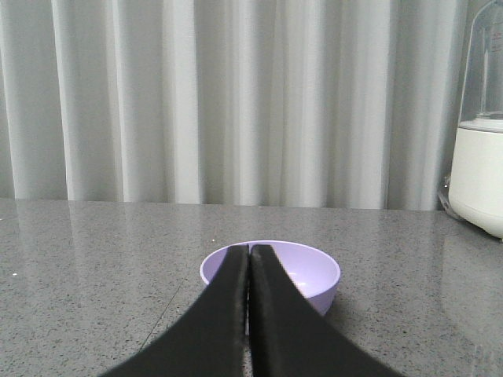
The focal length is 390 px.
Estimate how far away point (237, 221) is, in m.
0.69
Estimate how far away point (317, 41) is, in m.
0.72
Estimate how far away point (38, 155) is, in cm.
86.2
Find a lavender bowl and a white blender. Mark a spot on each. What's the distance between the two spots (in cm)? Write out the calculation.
Lavender bowl: at (313, 270), depth ≈ 40.6 cm
White blender: at (475, 190), depth ≈ 60.3 cm
Gap in the image plane ≈ 29.1 cm
Depth gap = 60.3 − 40.6 = 19.7 cm
Straight-line distance = √(gap in the image plane² + depth gap²) = √(29.1² + 19.7²) = 35.1 cm
